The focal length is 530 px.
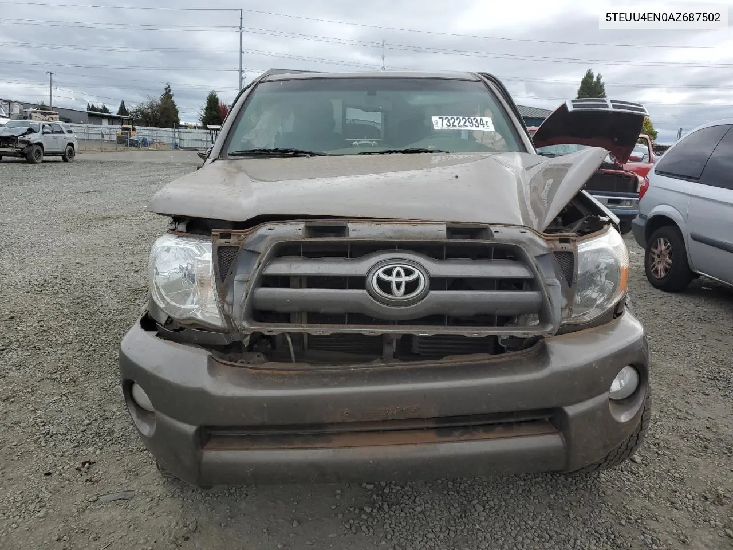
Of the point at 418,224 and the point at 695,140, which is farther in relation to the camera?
the point at 695,140

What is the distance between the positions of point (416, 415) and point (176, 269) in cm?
95

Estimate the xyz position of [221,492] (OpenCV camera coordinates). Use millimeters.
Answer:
(-611, 915, 2225)

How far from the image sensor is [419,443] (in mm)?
1678

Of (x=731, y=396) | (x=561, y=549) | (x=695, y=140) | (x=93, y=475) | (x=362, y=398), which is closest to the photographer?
(x=362, y=398)

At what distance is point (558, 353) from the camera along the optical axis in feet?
5.56

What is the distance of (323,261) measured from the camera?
1.69 metres

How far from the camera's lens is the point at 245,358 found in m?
1.81

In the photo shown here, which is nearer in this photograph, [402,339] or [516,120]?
[402,339]

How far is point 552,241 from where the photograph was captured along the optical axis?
175 centimetres

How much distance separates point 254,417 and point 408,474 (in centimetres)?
52

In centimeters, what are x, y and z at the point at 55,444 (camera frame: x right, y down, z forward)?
(-149, 81, 254)

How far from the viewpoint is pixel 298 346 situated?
75.7 inches

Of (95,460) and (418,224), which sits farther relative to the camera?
(95,460)

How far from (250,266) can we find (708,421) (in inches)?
101

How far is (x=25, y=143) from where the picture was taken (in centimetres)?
1933

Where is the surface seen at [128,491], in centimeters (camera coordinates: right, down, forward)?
(-99, 90, 221)

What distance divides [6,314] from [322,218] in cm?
364

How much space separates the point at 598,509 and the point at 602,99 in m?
2.15

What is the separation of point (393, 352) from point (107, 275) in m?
4.44

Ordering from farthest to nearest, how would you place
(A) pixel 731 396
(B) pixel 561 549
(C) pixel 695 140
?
1. (C) pixel 695 140
2. (A) pixel 731 396
3. (B) pixel 561 549

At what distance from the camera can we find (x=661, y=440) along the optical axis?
2611 mm

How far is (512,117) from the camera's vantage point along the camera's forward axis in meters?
3.12
